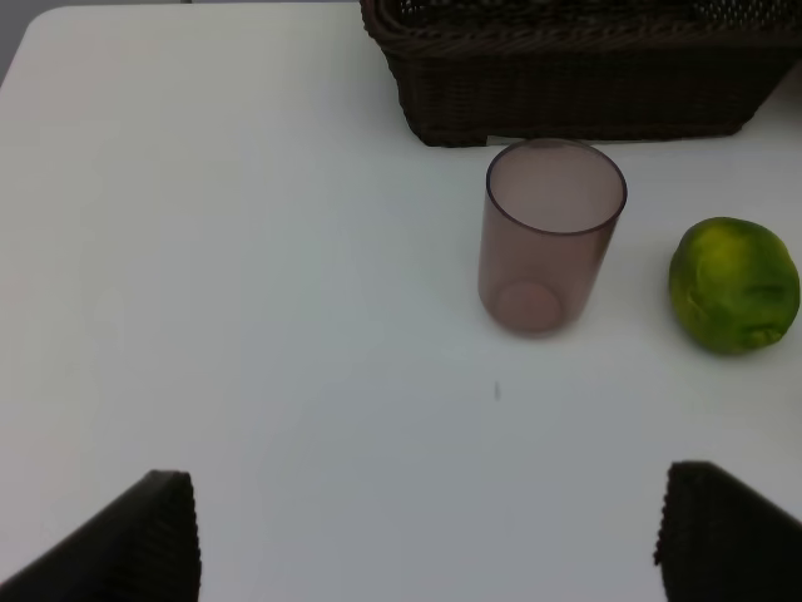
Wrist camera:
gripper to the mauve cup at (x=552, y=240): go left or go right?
right
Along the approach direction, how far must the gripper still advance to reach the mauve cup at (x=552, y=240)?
0.238m
